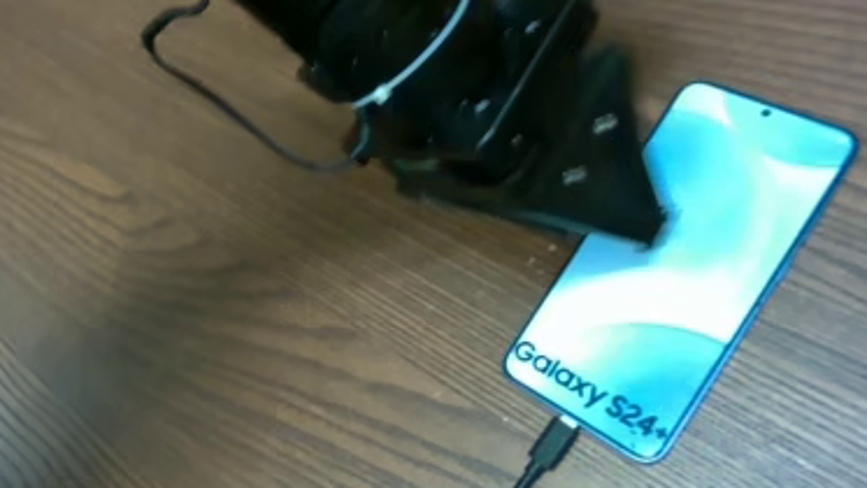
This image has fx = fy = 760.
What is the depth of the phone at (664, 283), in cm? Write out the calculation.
Real size ≈ 15.5 cm
Endpoints: (576, 420), (779, 108)
Apparent size = √((779 - 576)² + (420 - 108)²) = 372 px
Distance = focal length × real size / apparent size = 760 × 15.5 / 372 = 31.7 cm
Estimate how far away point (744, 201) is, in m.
0.307
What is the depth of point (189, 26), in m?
0.482
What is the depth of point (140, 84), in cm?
48.4
